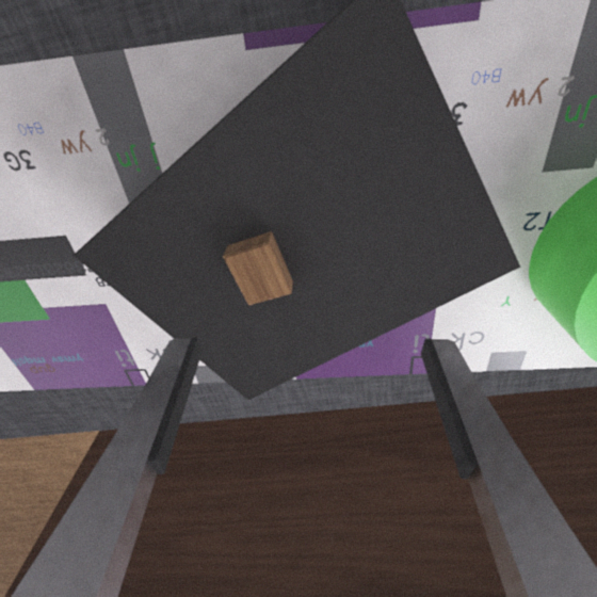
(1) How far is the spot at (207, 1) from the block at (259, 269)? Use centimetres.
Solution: 11.7 centimetres
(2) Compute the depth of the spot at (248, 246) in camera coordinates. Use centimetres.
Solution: 15.1 centimetres
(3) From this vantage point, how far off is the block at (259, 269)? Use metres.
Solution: 0.154 metres
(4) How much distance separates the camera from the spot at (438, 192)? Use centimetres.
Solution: 14.4 centimetres
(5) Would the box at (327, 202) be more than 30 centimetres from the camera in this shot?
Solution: no
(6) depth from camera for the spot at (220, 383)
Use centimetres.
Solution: 29.1 centimetres
